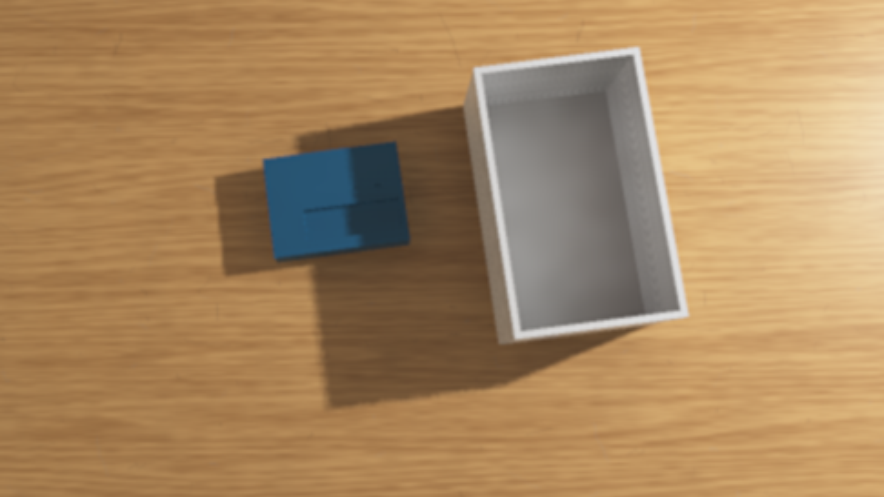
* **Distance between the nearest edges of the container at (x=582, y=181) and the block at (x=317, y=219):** 2.4 inches
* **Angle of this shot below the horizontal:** 81°
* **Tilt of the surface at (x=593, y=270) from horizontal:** 0°
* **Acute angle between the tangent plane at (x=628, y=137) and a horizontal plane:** 90°
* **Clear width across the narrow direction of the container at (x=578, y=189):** 4.5 inches
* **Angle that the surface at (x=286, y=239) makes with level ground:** 0°
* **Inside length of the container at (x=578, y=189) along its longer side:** 7.6 inches
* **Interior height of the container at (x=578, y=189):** 3.4 inches
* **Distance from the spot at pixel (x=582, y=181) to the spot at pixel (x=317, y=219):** 8.7 inches
